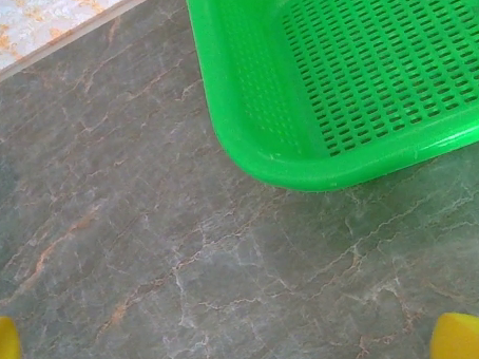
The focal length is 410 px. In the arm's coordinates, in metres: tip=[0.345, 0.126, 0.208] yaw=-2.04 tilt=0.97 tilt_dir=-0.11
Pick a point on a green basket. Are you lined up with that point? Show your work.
Green basket: at (362, 53)
Going straight down, the gripper lands at: (370, 354)
Offset right in the image ≈ 0.027 m
Offset up in the image ≈ 0.216 m
Image right, in the arm's axes = (cos(yaw), sin(yaw)) = (cos(-2.04), sin(-2.04)) = (-0.452, -0.892)
Image up, in the arm's axes = (-sin(yaw), cos(yaw)) = (0.892, -0.452)
Move = offset right · image right + offset up · image up = 0.027 · (-0.452, -0.892) + 0.216 · (0.892, -0.452) = (0.180, -0.122) m
New position = tip + move = (0.345, 0.126) + (0.180, -0.122) = (0.525, 0.004) m
Distance to move = √(0.180² + (-0.122)²) = 0.217 m
Lined up (within 0.02 m)? 0.217 ≥ 0.02, so no
